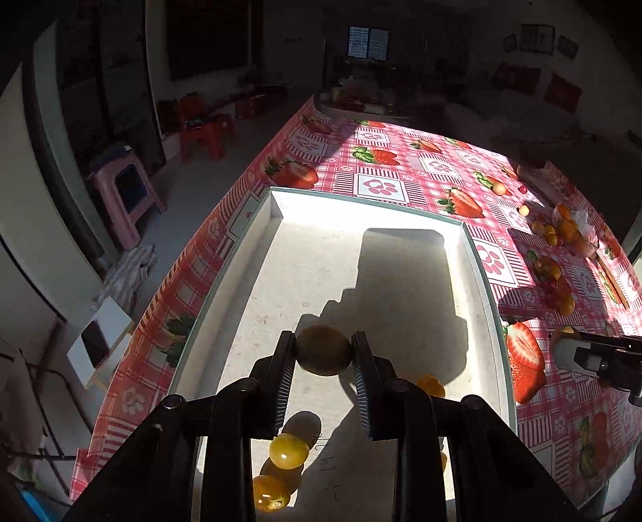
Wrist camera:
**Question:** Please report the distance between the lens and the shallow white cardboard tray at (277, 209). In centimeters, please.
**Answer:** roughly 24.9 cm

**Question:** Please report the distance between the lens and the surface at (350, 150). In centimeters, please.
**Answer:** roughly 41.1 cm

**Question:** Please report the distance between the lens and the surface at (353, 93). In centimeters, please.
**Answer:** roughly 152.1 cm

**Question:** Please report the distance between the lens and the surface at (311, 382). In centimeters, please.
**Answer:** roughly 14.8 cm

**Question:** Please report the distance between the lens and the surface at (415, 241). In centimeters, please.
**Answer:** roughly 24.6 cm

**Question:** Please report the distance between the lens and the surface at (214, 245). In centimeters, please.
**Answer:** roughly 19.5 cm

